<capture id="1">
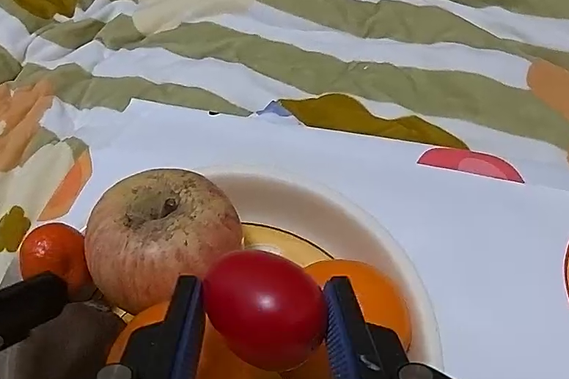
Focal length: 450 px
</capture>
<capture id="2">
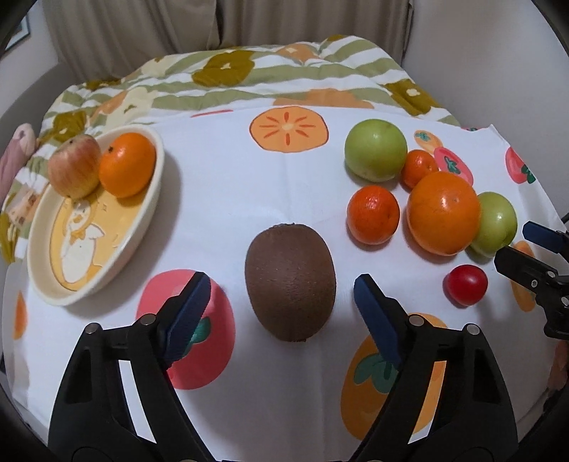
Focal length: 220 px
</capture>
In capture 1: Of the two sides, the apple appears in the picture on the left.
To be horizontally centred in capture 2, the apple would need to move left.
